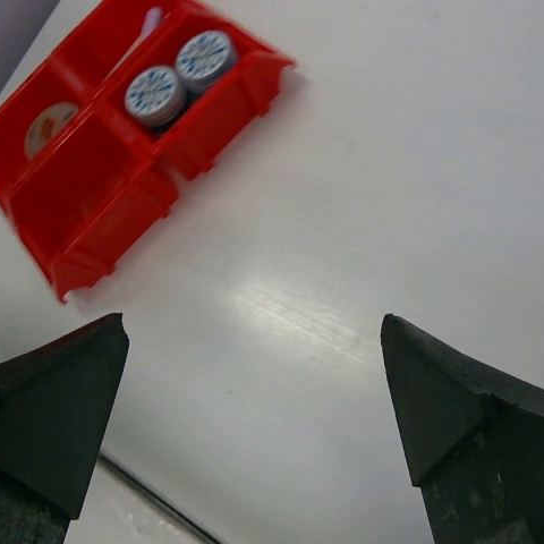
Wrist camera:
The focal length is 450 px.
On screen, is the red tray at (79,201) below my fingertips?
no

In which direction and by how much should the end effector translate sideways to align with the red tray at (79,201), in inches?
left by 8.7in

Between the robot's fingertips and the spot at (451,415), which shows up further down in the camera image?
the spot at (451,415)

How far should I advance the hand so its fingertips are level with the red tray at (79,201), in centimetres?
31.8cm

